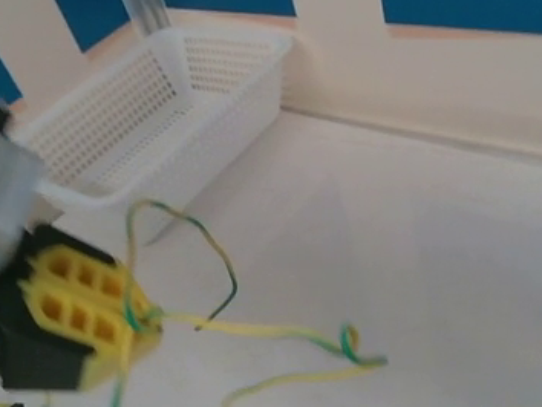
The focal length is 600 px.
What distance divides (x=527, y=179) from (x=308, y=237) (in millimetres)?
226

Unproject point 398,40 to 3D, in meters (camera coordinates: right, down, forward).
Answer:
(0.140, -0.179, 0.673)

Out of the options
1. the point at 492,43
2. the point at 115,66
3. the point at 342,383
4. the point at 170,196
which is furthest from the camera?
the point at 115,66

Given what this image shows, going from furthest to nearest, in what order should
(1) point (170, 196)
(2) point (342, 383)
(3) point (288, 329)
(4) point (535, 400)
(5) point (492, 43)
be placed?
(1) point (170, 196)
(5) point (492, 43)
(3) point (288, 329)
(2) point (342, 383)
(4) point (535, 400)

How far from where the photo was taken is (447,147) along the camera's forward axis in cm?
68.4

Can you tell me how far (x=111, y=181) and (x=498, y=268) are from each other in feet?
1.66

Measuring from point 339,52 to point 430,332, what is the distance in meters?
0.38

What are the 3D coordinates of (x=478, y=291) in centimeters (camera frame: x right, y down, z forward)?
(17.9, 7.6, 52.5)

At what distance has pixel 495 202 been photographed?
23.57 inches

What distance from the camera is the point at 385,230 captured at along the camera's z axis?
610mm

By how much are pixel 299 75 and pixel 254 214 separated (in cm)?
22.9

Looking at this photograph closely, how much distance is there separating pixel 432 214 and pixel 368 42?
222 mm

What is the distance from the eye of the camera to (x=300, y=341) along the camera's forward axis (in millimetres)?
532

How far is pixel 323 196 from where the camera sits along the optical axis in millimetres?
674

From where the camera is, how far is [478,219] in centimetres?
58.9

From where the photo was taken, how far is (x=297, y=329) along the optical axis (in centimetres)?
53.7

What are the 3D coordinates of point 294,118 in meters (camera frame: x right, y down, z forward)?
(0.031, -0.113, 0.811)

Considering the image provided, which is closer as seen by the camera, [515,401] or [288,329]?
[515,401]

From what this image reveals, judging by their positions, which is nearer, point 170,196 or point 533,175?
point 533,175

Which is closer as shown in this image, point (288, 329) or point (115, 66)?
point (288, 329)

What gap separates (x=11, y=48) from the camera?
2.509 feet

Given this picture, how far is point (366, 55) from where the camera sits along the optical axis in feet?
2.35

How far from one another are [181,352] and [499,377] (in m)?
0.28
